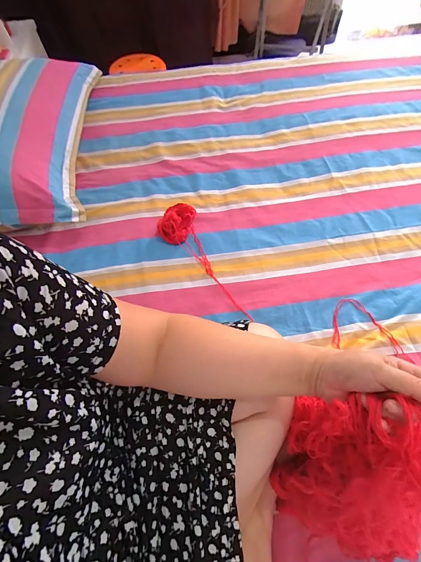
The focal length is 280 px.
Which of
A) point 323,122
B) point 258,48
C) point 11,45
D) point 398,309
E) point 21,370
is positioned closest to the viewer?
point 21,370

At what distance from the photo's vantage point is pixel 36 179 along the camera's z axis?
2.071 ft

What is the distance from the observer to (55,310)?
24.8 centimetres

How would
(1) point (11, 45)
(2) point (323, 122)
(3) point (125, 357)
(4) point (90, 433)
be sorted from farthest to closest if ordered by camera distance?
(1) point (11, 45)
(2) point (323, 122)
(3) point (125, 357)
(4) point (90, 433)

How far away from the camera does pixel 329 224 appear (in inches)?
25.96

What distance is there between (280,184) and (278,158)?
0.101 meters

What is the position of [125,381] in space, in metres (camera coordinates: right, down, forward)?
(-0.101, 0.120, 0.340)

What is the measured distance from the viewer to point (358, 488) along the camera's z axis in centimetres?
28.2

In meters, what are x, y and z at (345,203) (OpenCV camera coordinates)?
(0.336, -0.192, 0.696)

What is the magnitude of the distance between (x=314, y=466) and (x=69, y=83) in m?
1.230

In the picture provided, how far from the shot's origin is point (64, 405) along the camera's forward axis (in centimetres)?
24.7

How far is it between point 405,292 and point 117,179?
0.763 metres

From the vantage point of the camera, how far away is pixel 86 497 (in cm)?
27.6

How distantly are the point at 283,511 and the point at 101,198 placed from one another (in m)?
0.771

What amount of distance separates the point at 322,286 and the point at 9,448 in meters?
0.555

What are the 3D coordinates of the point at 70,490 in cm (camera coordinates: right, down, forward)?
(-12.5, 18.6, 25.5)

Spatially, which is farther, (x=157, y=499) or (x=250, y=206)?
(x=250, y=206)

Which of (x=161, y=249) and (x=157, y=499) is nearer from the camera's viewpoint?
(x=157, y=499)

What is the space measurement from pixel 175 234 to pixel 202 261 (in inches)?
3.44

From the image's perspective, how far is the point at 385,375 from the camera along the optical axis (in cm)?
26.5

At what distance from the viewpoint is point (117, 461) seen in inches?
13.82

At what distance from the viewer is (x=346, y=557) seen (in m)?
0.407
